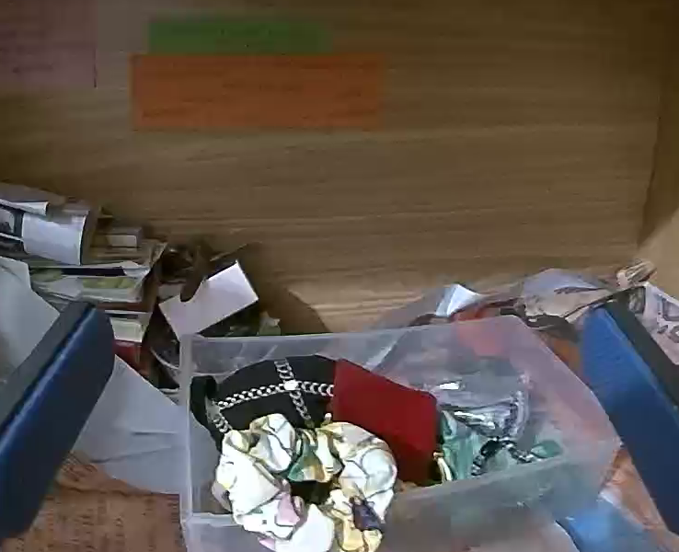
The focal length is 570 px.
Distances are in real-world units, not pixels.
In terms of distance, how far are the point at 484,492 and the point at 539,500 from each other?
0.169 feet

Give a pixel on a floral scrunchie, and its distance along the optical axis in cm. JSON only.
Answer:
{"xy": [306, 491], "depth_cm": 25.6}

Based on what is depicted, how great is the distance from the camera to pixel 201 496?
0.264 m

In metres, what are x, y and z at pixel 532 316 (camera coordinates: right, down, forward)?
(0.206, 0.050, 0.587)

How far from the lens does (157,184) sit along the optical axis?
0.450 m

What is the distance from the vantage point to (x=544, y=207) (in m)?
0.538

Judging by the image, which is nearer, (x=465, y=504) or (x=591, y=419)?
(x=465, y=504)

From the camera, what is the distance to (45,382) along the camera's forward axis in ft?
0.280

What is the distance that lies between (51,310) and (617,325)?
1.118 feet

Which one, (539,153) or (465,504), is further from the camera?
(539,153)

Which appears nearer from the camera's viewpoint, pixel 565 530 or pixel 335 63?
pixel 565 530

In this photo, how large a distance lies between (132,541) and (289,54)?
1.225 ft

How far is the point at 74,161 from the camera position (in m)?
0.425

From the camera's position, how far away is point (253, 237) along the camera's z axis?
0.489 metres

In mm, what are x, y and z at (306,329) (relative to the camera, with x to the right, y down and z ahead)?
(-31, 52, 537)

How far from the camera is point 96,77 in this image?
1.308 ft

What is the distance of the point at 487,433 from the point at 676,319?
30.8cm

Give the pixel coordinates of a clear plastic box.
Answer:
[578,459]

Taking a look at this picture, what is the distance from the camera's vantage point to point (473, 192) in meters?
0.513
